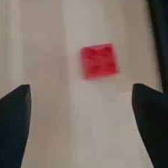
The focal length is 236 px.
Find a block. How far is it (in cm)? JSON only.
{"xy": [98, 62], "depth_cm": 24.3}
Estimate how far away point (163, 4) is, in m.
0.271
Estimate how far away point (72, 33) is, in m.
0.267
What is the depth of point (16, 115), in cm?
7.9
